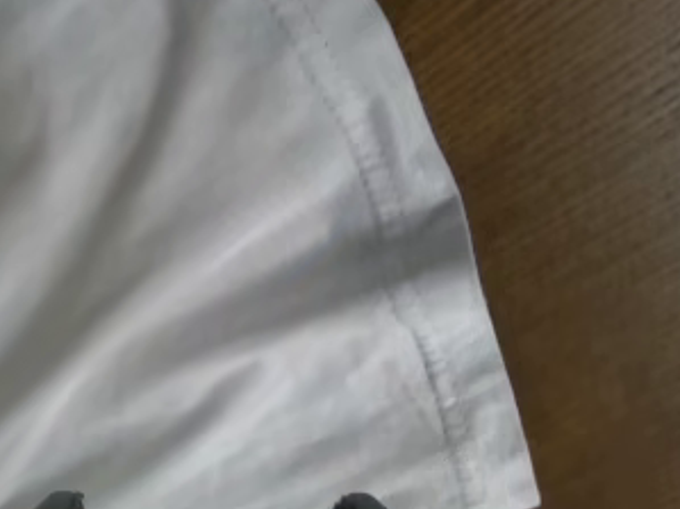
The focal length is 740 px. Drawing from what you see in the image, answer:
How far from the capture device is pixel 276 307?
199mm

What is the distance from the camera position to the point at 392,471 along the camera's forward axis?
0.727ft

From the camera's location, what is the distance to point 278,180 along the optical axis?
18.3 cm

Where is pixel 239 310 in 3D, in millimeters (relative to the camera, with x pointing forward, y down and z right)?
(200, 15, -28)

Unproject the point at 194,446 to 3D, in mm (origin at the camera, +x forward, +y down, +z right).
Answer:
(221, 59, -45)

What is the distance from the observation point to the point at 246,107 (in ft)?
0.575

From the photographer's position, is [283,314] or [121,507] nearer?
[283,314]

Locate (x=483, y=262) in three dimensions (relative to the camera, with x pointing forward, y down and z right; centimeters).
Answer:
(19.2, 0.2, 3.4)

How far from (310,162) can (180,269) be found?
46mm

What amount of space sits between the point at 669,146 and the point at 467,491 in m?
0.110

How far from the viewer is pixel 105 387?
0.696 ft

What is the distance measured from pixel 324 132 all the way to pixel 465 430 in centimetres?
9.4

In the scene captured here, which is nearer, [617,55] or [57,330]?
[617,55]

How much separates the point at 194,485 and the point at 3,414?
0.065 metres

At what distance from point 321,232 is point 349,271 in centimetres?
1.3

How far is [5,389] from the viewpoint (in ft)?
0.701

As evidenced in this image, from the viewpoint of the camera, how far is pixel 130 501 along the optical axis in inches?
9.13

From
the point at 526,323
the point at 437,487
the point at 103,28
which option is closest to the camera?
the point at 103,28

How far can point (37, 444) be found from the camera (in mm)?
223

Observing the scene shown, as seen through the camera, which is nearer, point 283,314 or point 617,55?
point 617,55

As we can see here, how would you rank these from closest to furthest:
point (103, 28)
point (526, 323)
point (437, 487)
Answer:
1. point (103, 28)
2. point (526, 323)
3. point (437, 487)

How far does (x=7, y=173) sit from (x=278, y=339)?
3.37 inches

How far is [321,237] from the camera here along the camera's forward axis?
0.190m
